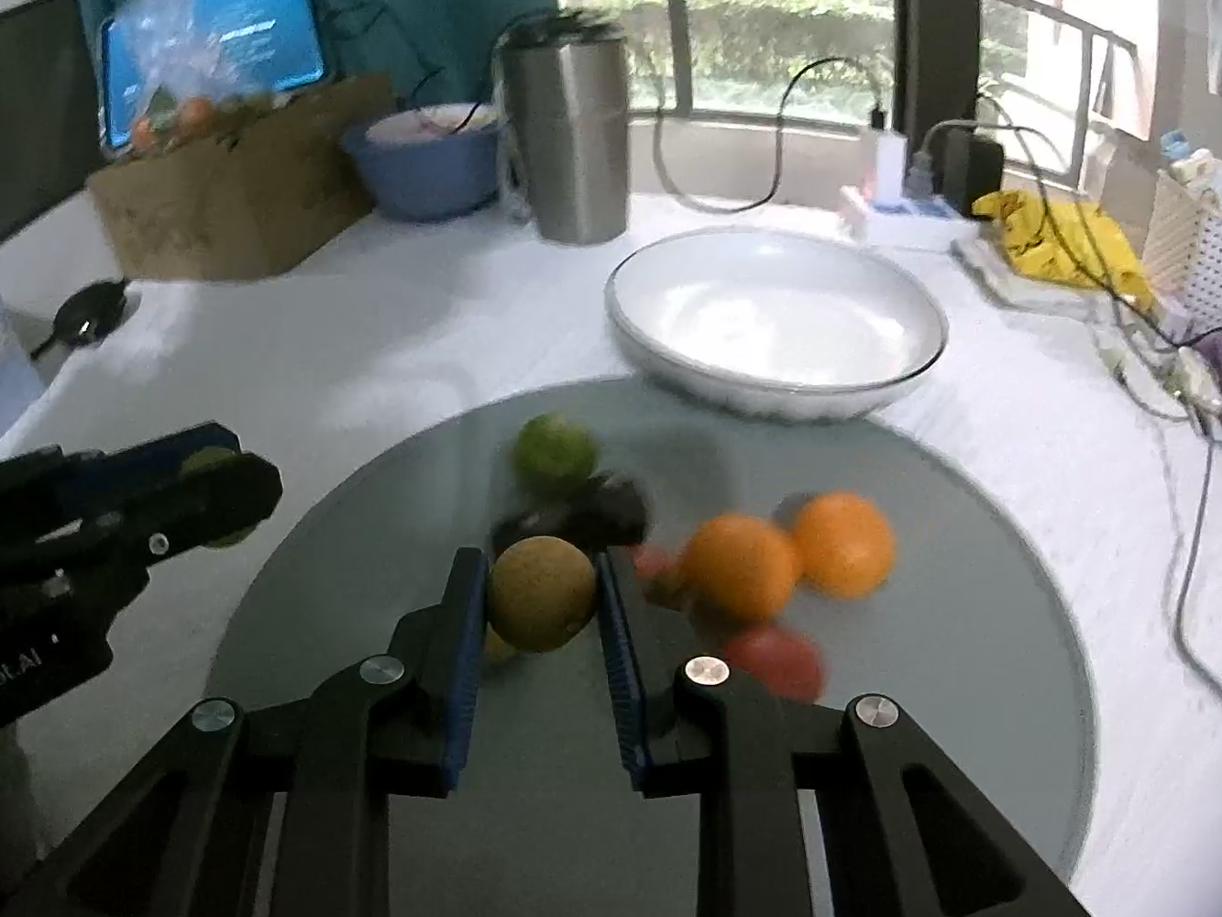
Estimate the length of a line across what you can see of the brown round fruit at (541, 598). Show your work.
True span ≈ 2.4 cm
Edges: (541, 535), (541, 653)
Span in pixels = 653 − 535 = 118 px
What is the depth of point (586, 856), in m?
0.115
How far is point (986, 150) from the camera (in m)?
0.292
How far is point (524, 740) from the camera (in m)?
0.144
